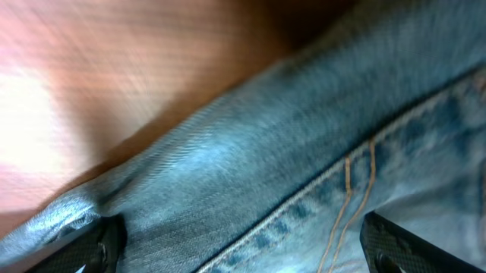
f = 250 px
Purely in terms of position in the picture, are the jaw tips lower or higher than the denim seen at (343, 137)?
lower
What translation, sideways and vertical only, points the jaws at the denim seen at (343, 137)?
1.5 inches right; 1.2 inches up
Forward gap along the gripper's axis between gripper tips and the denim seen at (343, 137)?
0.5 inches
